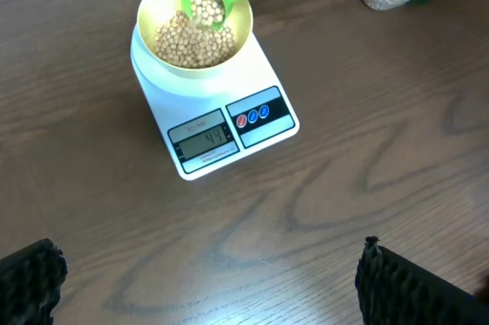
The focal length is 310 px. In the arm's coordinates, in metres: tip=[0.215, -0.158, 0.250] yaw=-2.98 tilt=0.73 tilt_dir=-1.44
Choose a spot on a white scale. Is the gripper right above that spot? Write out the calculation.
White scale: pixel (225, 116)
Going straight down, the gripper lands at: (206, 247)
Offset right in the picture: about 0.020 m
Offset up in the picture: about 0.145 m
Picture right, in the arm's axes = (cos(yaw), sin(yaw)) = (cos(-2.98), sin(-2.98)) = (-0.987, -0.161)
Picture up, in the arm's axes = (-sin(yaw), cos(yaw)) = (0.161, -0.987)
Move = offset right * picture right + offset up * picture up = 0.020 * (-0.987, -0.161) + 0.145 * (0.161, -0.987) = (0.004, -0.146) m
New position = tip + move = (0.215, -0.158) + (0.004, -0.146) = (0.219, -0.304) m
Distance to move = sqrt(0.004^2 + (-0.146)^2) = 0.146 m
Lined up (within 0.02 m)? 0.146 >= 0.02, so no
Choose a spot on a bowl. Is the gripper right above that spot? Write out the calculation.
Bowl: pixel (161, 4)
Going straight down, the gripper lands at: (206, 247)
Offset right in the picture: about -0.054 m
Offset up in the picture: about 0.256 m
Picture right, in the arm's axes = (cos(yaw), sin(yaw)) = (cos(-2.98), sin(-2.98)) = (-0.987, -0.161)
Picture up, in the arm's axes = (-sin(yaw), cos(yaw)) = (0.161, -0.987)
Move = offset right * picture right + offset up * picture up = -0.054 * (-0.987, -0.161) + 0.256 * (0.161, -0.987) = (0.095, -0.244) m
New position = tip + move = (0.215, -0.158) + (0.095, -0.244) = (0.310, -0.402) m
Distance to move = sqrt(0.095^2 + (-0.244)^2) = 0.262 m
Lined up (within 0.02 m)? 0.262 >= 0.02, so no
